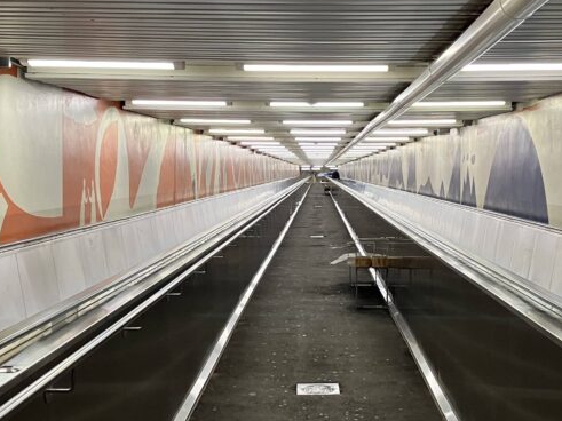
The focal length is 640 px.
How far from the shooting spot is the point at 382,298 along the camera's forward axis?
34.7ft

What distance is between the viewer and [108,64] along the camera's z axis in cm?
770

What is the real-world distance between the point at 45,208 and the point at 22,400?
21.9 ft

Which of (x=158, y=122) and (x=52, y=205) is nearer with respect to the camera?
(x=52, y=205)

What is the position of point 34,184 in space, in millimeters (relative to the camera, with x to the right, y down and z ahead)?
(-3165, -335, 8455)

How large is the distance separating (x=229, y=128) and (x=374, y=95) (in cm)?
797

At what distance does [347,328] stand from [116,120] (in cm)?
591

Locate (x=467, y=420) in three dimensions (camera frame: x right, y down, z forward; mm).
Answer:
(1465, 1643, 4977)

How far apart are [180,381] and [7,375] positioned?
322cm

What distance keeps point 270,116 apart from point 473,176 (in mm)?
5239

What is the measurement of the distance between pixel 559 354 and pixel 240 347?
5.06 meters

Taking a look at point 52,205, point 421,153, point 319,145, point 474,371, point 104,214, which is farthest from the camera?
point 319,145

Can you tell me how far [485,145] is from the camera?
14.1m

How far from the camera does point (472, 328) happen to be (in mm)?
4843

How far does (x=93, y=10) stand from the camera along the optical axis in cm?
509

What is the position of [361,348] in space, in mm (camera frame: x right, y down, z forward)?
(956, 1631, 7577)

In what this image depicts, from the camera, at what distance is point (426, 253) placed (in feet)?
23.4

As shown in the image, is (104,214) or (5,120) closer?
(5,120)

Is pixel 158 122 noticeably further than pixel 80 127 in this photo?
Yes

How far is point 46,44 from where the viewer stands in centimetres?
643

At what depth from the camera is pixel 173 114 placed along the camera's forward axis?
13676mm

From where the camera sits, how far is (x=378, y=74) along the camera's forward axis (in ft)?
26.6

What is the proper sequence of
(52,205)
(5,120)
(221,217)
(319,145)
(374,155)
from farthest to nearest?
(374,155) → (319,145) → (221,217) → (52,205) → (5,120)
